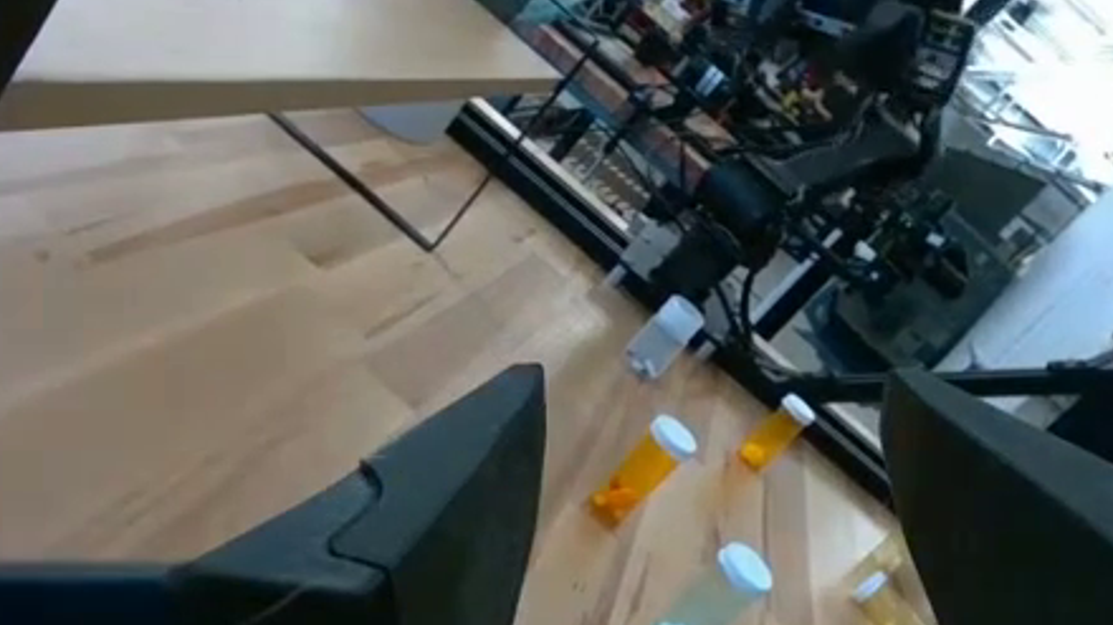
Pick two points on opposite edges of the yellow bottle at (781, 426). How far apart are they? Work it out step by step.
Real size ≈ 6.7 cm
Edge pixels: (746, 462), (805, 403)
Apparent size = √((805 − 746)² + (462 − 403)²) = 83 px
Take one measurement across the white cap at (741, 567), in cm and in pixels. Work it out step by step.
Real size ≈ 2.8 cm
Edge pixels: (723, 549), (768, 593)
Apparent size = √((768 − 723)² + (593 − 549)²) = 63 px
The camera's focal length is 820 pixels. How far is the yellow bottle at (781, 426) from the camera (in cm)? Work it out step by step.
Distance from the camera = focal length × real size / apparent size = 820 × 6.7 / 83 = 66.2 cm
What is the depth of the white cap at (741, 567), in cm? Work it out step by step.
Distance from the camera = focal length × real size / apparent size = 820 × 2.8 / 63 = 36.4 cm
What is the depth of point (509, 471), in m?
0.086
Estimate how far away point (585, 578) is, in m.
0.393
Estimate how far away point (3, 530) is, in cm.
23.3
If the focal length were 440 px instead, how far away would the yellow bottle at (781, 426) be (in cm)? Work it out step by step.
Distance from the camera = focal length × real size / apparent size = 440 × 6.7 / 83 = 35.5 cm
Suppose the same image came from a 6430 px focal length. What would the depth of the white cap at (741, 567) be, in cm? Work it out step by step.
Distance from the camera = focal length × real size / apparent size = 6430 × 2.8 / 63 = 285.8 cm
